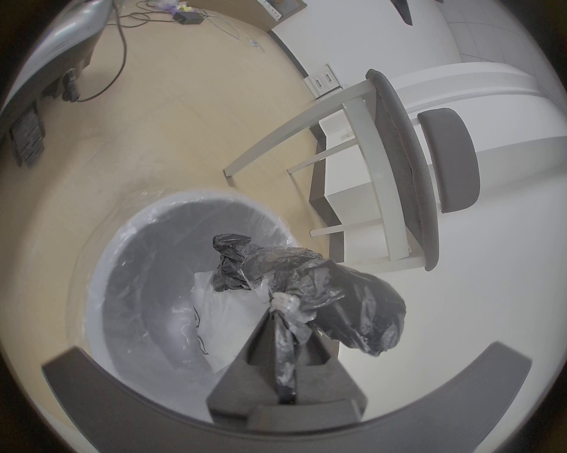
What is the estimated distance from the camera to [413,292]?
1.668 feet

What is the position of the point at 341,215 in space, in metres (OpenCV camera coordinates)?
(0.338, -0.067, 0.863)

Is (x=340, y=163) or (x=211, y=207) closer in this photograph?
(x=211, y=207)

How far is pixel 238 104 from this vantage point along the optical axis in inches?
20.66

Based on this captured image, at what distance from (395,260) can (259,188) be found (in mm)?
456

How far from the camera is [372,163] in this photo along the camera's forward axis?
229 millimetres

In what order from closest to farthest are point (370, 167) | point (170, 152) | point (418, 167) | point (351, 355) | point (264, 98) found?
point (418, 167)
point (370, 167)
point (170, 152)
point (351, 355)
point (264, 98)

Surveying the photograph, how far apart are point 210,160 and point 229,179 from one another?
0.079 m

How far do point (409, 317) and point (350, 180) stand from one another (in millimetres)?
688

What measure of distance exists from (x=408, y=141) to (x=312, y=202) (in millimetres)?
652

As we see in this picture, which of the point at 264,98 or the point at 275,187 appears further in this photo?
the point at 264,98

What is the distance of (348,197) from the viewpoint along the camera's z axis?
745mm

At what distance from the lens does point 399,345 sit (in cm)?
42.7

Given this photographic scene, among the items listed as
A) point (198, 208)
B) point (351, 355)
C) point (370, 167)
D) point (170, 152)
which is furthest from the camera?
point (351, 355)

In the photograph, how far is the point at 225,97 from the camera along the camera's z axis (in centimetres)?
47.3

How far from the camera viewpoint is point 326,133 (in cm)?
119.1

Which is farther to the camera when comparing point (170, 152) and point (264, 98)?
point (264, 98)

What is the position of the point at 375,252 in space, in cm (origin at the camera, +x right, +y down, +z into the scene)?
(48.4, 13.1, 73.1)

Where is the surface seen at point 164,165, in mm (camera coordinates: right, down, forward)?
(-272, -142, 280)

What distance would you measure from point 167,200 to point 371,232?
92.4cm

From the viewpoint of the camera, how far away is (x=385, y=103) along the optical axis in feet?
0.559

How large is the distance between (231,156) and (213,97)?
264 millimetres

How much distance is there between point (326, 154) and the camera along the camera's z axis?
23.46 inches
